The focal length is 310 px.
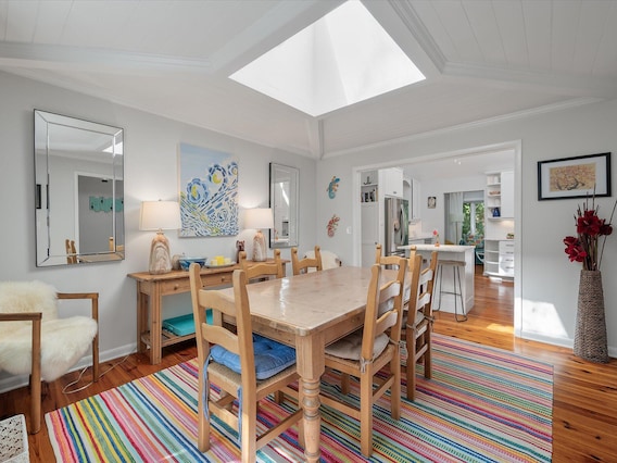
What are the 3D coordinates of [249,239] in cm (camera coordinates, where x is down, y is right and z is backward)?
(11, -78, -394)

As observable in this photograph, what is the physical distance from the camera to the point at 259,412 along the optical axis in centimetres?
193

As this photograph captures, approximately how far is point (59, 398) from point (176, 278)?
1.12 m

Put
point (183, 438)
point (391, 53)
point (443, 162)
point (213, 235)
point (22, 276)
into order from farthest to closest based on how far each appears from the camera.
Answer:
1. point (443, 162)
2. point (213, 235)
3. point (391, 53)
4. point (22, 276)
5. point (183, 438)

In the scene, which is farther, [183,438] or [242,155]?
[242,155]

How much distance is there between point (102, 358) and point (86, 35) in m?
2.49

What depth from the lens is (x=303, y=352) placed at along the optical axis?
1365mm

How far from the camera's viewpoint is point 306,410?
138 cm

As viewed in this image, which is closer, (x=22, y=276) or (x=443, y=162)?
(x=22, y=276)

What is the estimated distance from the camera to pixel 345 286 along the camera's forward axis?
2101 mm

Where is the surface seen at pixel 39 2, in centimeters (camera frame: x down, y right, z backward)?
(-118, -139, -152)

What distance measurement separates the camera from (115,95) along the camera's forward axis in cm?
264

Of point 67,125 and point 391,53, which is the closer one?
point 67,125

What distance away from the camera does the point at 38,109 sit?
227cm

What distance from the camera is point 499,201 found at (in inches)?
275

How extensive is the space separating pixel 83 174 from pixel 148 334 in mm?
1537

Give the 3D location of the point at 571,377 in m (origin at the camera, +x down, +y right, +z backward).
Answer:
(1.13, 2.03, -2.46)

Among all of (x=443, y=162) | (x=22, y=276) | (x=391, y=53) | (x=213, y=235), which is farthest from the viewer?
(x=443, y=162)

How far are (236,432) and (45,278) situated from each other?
1.92 metres

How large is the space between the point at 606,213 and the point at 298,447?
10.8 ft

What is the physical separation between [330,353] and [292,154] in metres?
3.44

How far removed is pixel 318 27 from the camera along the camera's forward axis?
116 inches

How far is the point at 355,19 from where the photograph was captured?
2.78 metres
